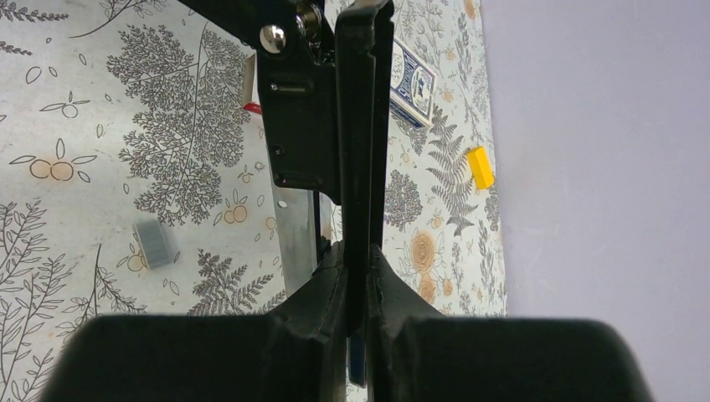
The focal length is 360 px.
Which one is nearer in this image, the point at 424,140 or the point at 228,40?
the point at 228,40

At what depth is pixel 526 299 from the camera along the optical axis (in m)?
0.482

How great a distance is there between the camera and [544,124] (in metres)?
0.462

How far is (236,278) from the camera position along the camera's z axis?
9.30 inches

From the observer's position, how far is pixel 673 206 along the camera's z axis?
370 mm

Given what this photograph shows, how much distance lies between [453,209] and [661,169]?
21.7cm

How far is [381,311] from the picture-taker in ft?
0.253

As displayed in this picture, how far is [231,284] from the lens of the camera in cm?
23.3

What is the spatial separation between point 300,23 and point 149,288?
17.7 cm

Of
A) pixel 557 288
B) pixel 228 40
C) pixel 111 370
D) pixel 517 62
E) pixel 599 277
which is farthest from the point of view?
pixel 517 62

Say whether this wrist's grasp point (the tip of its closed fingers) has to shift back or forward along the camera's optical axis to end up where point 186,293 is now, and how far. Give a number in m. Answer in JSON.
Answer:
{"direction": "forward", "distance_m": 0.065}

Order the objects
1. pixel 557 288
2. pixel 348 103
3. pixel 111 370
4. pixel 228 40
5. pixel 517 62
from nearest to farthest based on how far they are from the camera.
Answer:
pixel 111 370, pixel 348 103, pixel 228 40, pixel 557 288, pixel 517 62

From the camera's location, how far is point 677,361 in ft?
1.213

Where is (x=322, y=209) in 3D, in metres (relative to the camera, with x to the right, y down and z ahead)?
(-0.011, 0.002, 0.117)

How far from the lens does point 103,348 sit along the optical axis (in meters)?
0.032

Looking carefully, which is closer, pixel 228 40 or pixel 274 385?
pixel 274 385

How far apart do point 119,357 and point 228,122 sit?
0.232 meters

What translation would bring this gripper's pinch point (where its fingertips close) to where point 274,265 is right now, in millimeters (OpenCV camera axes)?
(-59, 24, 106)

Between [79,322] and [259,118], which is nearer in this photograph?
[79,322]

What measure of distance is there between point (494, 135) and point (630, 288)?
0.815ft

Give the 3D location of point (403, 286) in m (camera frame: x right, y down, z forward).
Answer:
(0.012, 0.021, 0.095)

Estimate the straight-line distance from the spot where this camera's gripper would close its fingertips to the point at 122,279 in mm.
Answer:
135

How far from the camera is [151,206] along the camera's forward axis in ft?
0.675

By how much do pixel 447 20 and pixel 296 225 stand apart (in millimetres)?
430

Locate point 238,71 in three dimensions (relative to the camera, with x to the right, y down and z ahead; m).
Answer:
(-0.084, -0.093, 0.251)

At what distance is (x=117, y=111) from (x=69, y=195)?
0.169 feet

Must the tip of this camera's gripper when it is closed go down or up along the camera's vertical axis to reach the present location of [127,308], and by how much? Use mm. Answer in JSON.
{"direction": "down", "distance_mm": 37}
